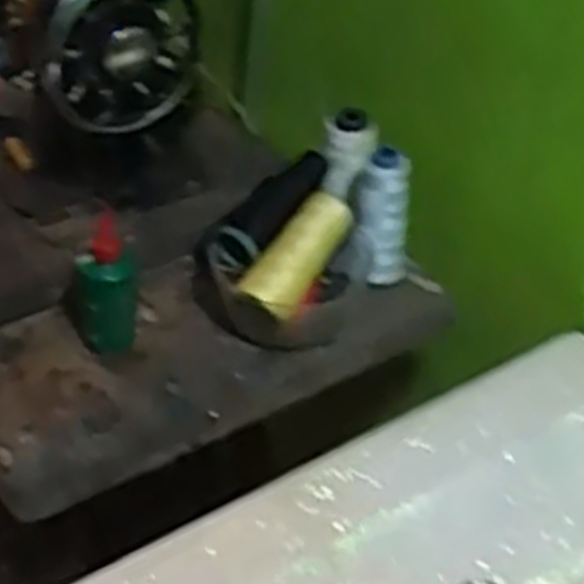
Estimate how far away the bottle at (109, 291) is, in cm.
85.0
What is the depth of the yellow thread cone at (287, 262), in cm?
86.0
